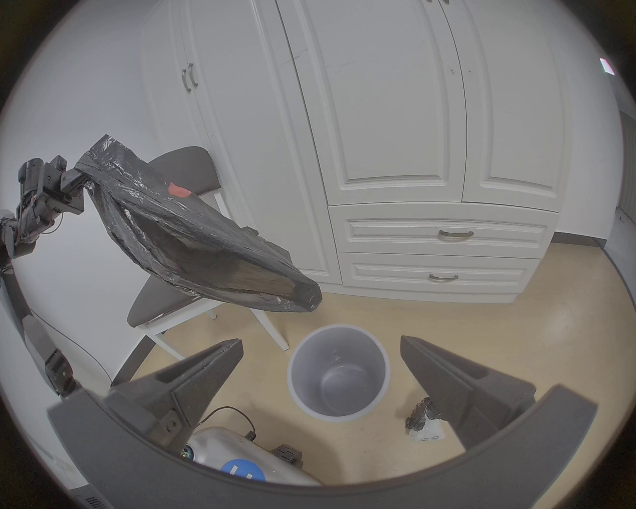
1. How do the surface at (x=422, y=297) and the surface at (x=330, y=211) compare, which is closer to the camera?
surface at (x=330, y=211)
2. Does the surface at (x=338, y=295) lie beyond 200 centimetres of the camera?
No
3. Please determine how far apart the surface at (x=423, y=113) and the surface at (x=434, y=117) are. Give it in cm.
2.9
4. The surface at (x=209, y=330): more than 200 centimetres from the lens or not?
No
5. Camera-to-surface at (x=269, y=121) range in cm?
41.7
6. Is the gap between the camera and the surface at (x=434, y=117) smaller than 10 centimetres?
No
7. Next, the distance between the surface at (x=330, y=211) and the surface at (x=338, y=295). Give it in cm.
43.0
